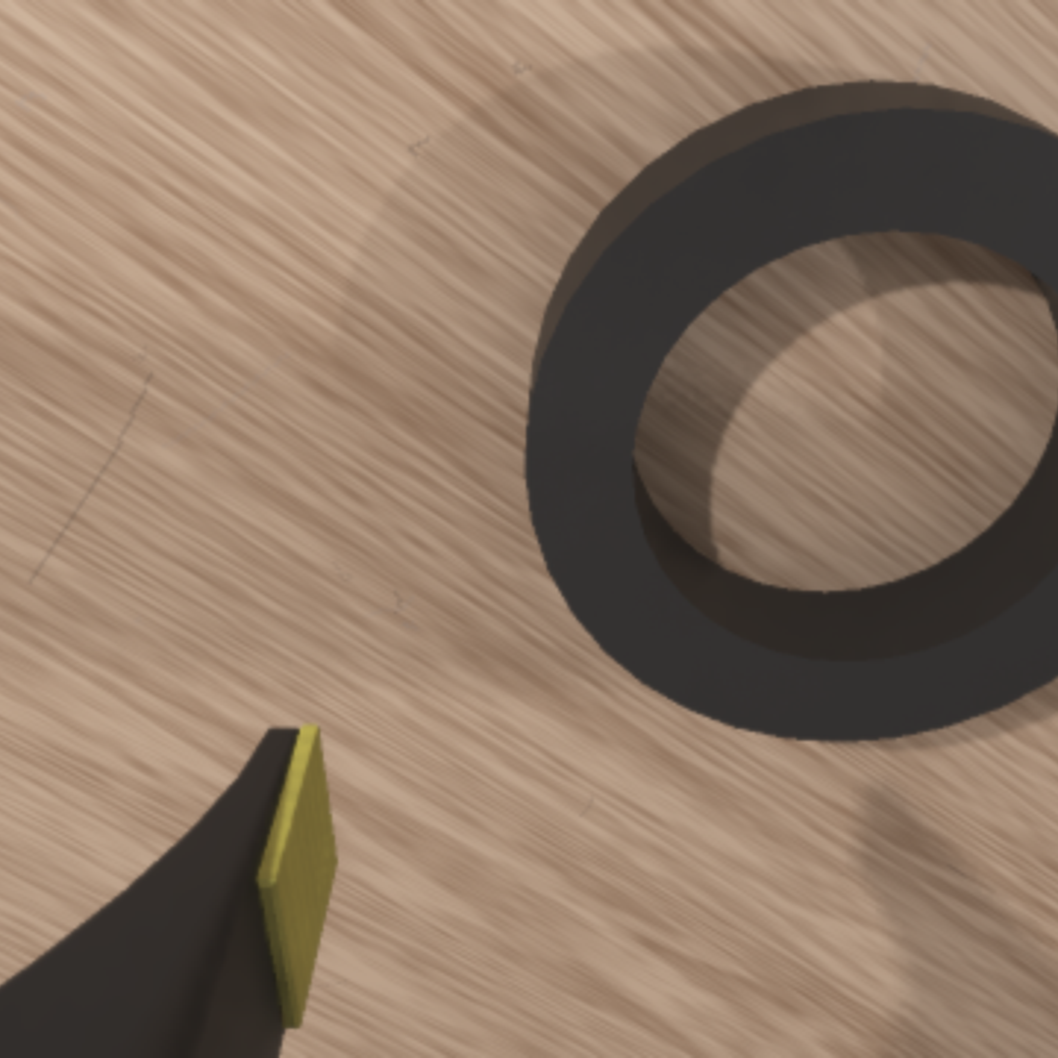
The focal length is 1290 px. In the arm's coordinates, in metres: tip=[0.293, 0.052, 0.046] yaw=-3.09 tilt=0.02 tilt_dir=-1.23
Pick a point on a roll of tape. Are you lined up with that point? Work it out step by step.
Roll of tape: pixel (980, 595)
Where the gripper would land: (696, 344)
Offset right in the image ≈ 0.050 m
Offset up in the image ≈ -0.042 m
Image right, in the arm's axes = (cos(yaw), sin(yaw)) = (cos(-3.09), sin(-3.09)) = (-0.999, -0.052)
Image up, in the arm's axes = (-sin(yaw), cos(yaw)) = (0.052, -0.999)
Move = offset right * image right + offset up * image up = 0.050 * (-0.999, -0.052) + (-0.042) * (0.052, -0.999) = (-0.052, 0.039) m
Target = tip + move = (0.293, 0.052) + (-0.052, 0.039) = (0.241, 0.091) m
Length of the move = sqrt((-0.052)^2 + 0.039^2) = 0.065 m
Lined up (within 0.02 m)? 0.065 >= 0.02, so no
